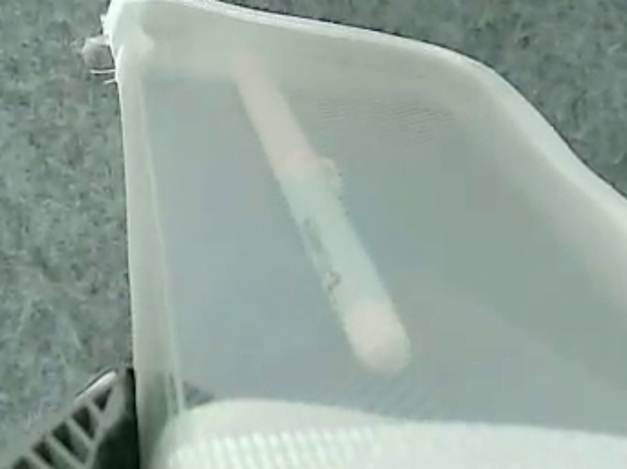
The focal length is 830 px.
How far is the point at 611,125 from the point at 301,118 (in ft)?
0.344

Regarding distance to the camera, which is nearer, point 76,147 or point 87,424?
point 87,424

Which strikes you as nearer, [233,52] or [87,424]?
[87,424]

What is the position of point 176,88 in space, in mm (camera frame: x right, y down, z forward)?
(-42, -45, 258)

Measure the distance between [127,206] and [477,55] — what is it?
125 millimetres

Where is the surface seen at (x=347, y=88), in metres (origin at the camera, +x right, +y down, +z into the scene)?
(0.011, -0.048, 0.280)

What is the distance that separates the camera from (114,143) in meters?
0.256

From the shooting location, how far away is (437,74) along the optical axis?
11.26 inches

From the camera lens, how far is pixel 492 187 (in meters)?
0.280

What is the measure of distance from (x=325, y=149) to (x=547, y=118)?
0.251ft

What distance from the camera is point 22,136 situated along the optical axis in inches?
9.84

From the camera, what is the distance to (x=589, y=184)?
0.284m

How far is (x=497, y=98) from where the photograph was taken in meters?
0.287

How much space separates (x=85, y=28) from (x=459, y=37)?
0.120 metres

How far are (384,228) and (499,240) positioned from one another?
39 millimetres

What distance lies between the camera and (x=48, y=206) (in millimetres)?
250

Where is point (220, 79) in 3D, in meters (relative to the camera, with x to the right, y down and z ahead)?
(-0.029, -0.049, 0.265)

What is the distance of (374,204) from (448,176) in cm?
3.1

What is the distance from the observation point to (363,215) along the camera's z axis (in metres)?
0.255

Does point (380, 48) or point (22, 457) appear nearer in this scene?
point (22, 457)

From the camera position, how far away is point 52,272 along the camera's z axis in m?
0.248
